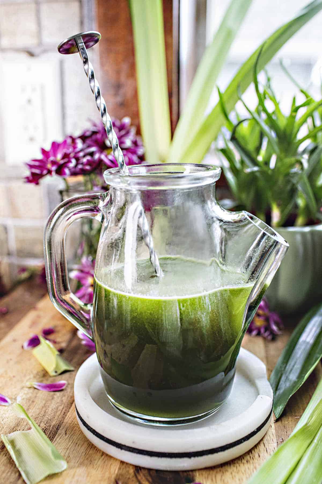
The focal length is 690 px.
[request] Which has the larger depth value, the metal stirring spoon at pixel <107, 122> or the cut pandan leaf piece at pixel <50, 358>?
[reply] the cut pandan leaf piece
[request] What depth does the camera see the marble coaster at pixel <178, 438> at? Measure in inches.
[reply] 15.9 inches
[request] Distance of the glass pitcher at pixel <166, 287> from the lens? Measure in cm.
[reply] 40.8 centimeters
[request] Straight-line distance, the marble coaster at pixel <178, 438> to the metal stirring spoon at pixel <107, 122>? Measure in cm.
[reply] 19.3 centimeters
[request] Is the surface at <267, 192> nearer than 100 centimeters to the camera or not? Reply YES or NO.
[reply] YES
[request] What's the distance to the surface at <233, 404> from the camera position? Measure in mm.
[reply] 449 millimeters
